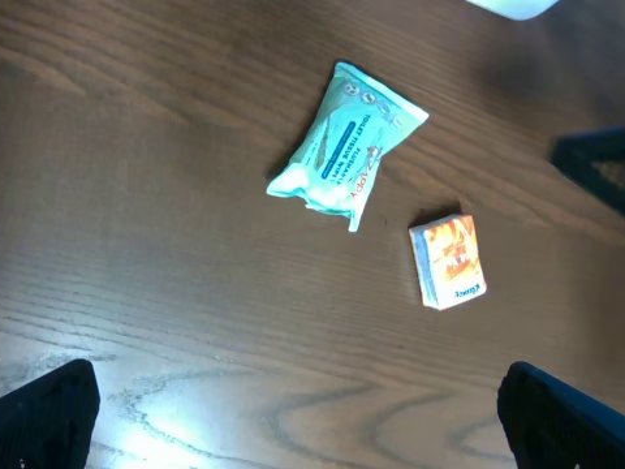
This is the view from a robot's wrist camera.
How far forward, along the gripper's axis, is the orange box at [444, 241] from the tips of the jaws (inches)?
9.9 in

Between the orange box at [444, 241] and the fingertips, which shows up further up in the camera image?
The orange box at [444, 241]

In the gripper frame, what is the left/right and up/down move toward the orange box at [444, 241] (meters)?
Right: 0.127 m, down: 0.092 m

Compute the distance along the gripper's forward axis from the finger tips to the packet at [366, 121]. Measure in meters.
0.259 m

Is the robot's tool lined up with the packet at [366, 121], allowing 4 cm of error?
Nope

